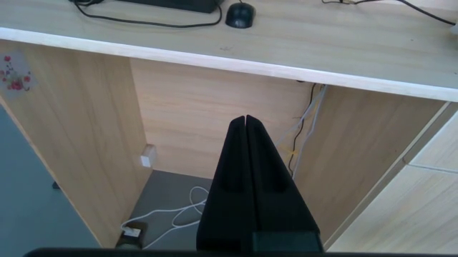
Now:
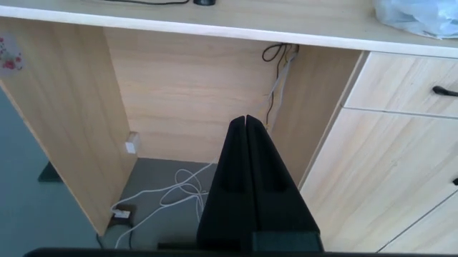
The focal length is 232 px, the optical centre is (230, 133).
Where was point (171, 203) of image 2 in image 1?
[184, 225]
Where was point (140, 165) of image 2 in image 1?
[155, 179]
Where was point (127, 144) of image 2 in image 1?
[142, 157]
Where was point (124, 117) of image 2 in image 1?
[141, 130]
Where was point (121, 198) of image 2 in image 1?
[132, 214]
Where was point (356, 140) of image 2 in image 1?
[417, 200]
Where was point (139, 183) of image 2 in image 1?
[152, 199]
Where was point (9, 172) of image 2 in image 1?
[24, 176]
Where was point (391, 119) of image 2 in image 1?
out of view
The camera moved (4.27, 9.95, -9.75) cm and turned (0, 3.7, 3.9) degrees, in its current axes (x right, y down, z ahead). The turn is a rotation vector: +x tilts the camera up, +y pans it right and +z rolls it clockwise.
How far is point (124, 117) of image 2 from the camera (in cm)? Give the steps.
In image 1: (141, 130)
Lens distortion: small
With the camera's turn undone = (141, 130) rotated by (0, -3.7, -3.9) degrees = (123, 137)
Disparity in y = 137 - 117 = 20 px
Pixels from centre = 137 - 133 = 4 px
Depth = (focal length * move down - pixels from centre * move ahead) / disparity = (232 * 9.95 - 4 * (-9.75)) / 20 = (2308.4 - (-39)) / 20 = 2347.4 / 20 = 117.4 cm
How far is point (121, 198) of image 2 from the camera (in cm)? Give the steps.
In image 1: (132, 214)
Lens distortion: small
With the camera's turn undone = (132, 214) rotated by (0, -3.7, -3.9) degrees = (120, 224)
Disparity in y = 224 - 198 = 26 px
Pixels from centre = 224 - 133 = 91 px
Depth = (focal length * move down - pixels from centre * move ahead) / disparity = (232 * 9.95 - 91 * (-9.75)) / 26 = (2308.4 - (-887.25)) / 26 = 3195.65 / 26 = 122.9 cm
